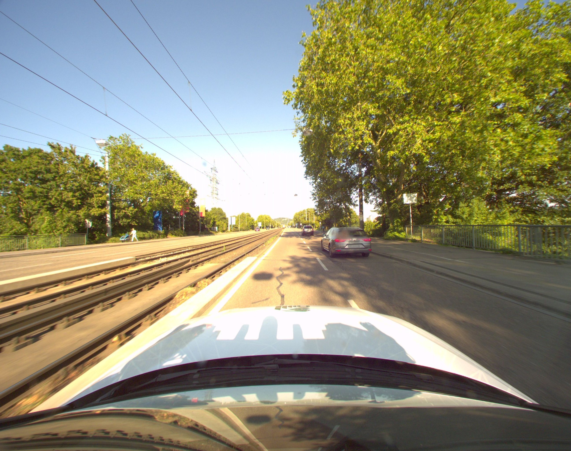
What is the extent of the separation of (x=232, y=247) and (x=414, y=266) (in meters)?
13.1

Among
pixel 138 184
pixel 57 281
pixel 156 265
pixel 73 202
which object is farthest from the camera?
pixel 138 184

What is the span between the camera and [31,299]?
5.62 m

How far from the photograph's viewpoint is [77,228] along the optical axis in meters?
23.1

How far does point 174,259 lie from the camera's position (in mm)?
12018

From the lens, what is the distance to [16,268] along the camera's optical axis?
9.80 metres

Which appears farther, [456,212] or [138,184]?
[138,184]

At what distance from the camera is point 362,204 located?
25.9 meters

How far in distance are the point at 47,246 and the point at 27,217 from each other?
25.3ft

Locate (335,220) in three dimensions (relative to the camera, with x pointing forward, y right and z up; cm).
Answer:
(4129, 889, 66)

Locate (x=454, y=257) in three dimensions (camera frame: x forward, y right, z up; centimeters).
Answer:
(849, 656, -130)

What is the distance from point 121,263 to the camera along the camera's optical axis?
9884mm

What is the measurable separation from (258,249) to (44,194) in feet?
78.4

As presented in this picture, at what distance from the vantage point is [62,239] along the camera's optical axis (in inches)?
810

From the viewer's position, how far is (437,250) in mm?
10624

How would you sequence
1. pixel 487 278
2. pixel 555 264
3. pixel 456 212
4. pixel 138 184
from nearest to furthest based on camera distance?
pixel 487 278
pixel 555 264
pixel 456 212
pixel 138 184

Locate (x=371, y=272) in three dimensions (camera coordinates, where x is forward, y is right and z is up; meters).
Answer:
(6.89, 2.63, -1.55)

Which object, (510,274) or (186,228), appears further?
(186,228)

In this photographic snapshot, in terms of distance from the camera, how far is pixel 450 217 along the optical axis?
14.8 meters

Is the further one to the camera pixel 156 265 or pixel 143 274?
pixel 156 265

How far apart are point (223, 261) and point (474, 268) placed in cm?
986

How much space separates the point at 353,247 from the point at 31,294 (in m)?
10.2

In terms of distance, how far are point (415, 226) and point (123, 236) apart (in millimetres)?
33685
